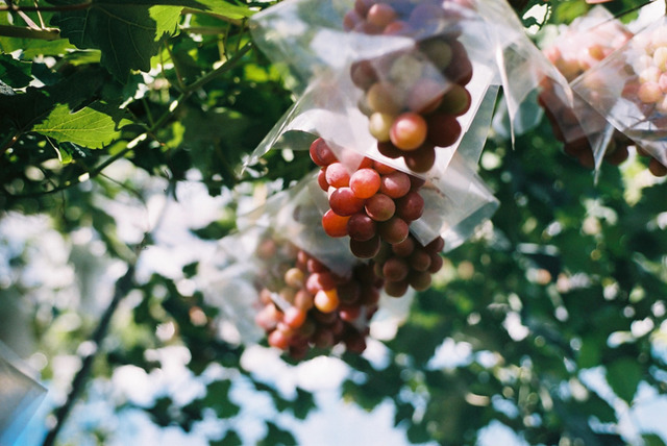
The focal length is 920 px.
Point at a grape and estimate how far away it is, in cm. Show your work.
Pixel: (409, 131)
Opposite edges: (398, 148), (419, 115)
Apparent size = √((419 − 398)² + (148 − 115)²) = 39 px
Real size ≈ 2.5 cm
Distance from the camera = focal length × real size / apparent size = 920 × 2.5 / 39 = 59.0 cm
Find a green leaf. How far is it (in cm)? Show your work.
Pixel: (81, 126)
Opposite edges: (32, 127), (130, 123)
Apparent size = √((130 − 32)² + (127 − 123)²) = 98 px
Real size ≈ 7.9 cm
Distance from the camera = focal length × real size / apparent size = 920 × 7.9 / 98 = 74.2 cm
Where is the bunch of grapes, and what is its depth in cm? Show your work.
Pixel: (377, 218)
Opposite edges: (317, 139), (427, 287)
Apparent size = √((427 − 317)² + (287 − 139)²) = 184 px
Real size ≈ 13.2 cm
Distance from the camera = focal length × real size / apparent size = 920 × 13.2 / 184 = 66.0 cm
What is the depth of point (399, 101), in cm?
60.3
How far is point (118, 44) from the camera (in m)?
0.717
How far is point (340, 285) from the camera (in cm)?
81.3
